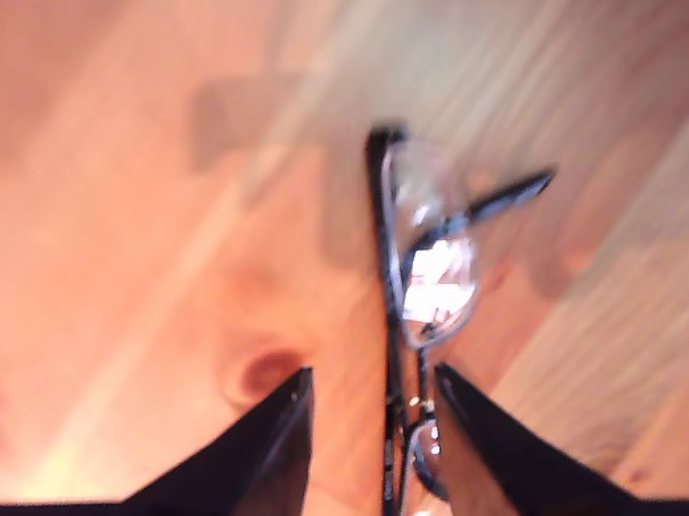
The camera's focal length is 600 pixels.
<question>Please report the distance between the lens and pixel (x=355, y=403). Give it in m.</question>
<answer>Somewhere near 0.169m.</answer>
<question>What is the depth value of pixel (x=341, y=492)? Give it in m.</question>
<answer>Close to 0.173m.</answer>
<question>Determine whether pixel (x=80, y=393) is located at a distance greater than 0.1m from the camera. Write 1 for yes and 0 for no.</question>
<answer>1</answer>
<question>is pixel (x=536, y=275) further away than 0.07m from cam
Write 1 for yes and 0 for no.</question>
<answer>1</answer>
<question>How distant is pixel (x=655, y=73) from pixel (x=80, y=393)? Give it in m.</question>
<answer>It's about 0.177m.</answer>
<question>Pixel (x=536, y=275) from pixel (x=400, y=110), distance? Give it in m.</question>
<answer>That's roughly 0.059m.</answer>
